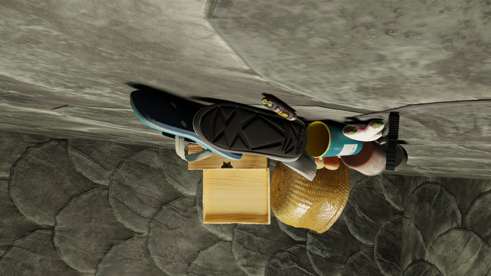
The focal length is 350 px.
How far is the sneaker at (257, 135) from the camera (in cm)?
73.5
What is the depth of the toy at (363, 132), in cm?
71.2
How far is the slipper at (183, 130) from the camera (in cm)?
69.1
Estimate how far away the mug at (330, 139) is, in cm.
77.3
